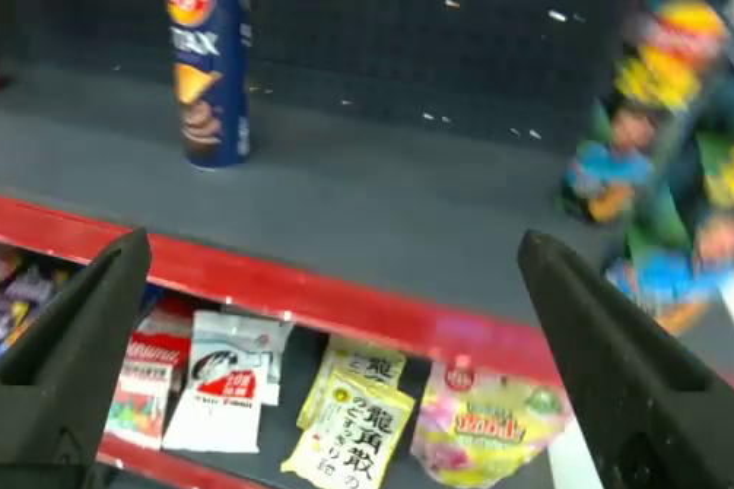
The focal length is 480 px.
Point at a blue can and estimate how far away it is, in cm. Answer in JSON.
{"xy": [210, 28], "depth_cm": 39.0}
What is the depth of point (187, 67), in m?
0.415
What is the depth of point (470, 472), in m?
0.659
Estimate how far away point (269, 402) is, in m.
0.743
